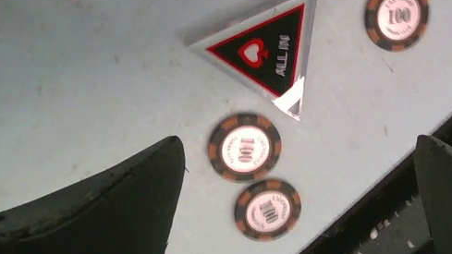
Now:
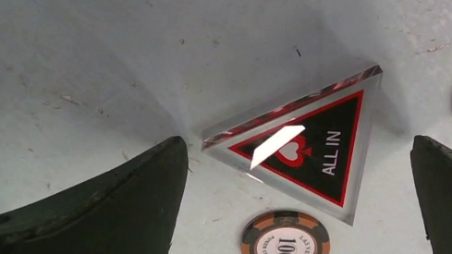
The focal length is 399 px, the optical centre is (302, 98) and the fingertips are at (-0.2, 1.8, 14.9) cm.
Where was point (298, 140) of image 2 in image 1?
[258, 43]
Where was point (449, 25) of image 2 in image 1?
out of view
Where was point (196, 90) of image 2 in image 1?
out of view
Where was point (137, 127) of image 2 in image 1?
[131, 31]
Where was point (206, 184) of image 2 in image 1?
[184, 88]
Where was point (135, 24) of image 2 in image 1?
out of view
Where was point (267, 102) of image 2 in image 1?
[236, 11]
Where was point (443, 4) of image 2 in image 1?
out of view
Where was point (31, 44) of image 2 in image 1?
out of view
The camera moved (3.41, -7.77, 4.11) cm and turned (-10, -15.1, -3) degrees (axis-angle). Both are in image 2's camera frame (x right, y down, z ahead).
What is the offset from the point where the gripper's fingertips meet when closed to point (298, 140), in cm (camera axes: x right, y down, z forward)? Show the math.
Match in image 1: (258, 43)
Lens distortion: small
Without the rotation = (258, 43) rotated by (10, 15.1, 3) degrees = (369, -31)
Parallax in y = -31 - 140 = -171 px
Pixels from centre = -31 - 98 = -129 px
Depth = (focal length * move down - pixels from centre * move ahead) / parallax = (399 * (-7.77) - (-129) * 4.11) / (-171) = (-3100.23 - (-530.19)) / (-171) = -2570.04 / (-171) = 15.0 cm
Right of the camera = (x - centre x) * depth / focal length = (298 - 302) * 15.0 / 399 = -0.2 cm
Down from the camera = (y - centre y) * depth / focal length = (140 - 98) * 15.0 / 399 = 1.6 cm
Offset = (right, down, depth) - fingertips = (-0.2, 1.6, 15.0) - (-0.2, 1.8, 14.9) = (0.0, -0.2, 0.1) cm
If I closed now, would that point be between the fingertips? yes
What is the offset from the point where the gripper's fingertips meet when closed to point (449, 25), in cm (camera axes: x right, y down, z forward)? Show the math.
Match in image 1: out of view, so can't triangulate
Estimated depth: about 13.6 cm
Right of the camera = (x - centre x) * depth / focal length = (449 - 302) * 13.6 / 399 = 5.0 cm
Down from the camera = (y - centre y) * depth / focal length = (25 - 98) * 13.6 / 399 = -2.5 cm
Offset = (right, down, depth) - fingertips = (5.0, -2.5, 13.6) - (-0.2, 1.8, 14.9) = (5.2, -4.3, -1.3) cm
If I closed now, would that point be between the fingertips? no
